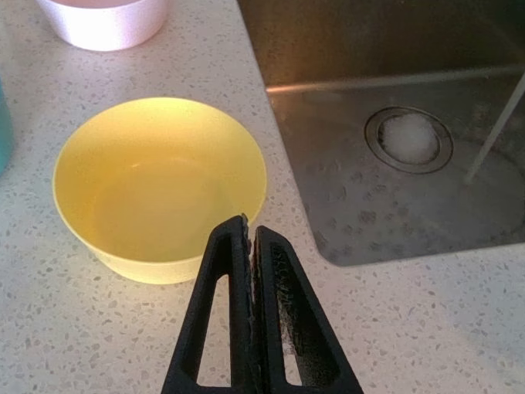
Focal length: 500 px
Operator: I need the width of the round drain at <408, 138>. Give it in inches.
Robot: around 4.3 inches
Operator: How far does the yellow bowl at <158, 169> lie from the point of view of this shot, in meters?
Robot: around 0.338 meters
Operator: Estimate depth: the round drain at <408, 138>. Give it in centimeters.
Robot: around 62.7 centimeters
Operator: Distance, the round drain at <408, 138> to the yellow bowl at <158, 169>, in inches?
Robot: around 16.6 inches
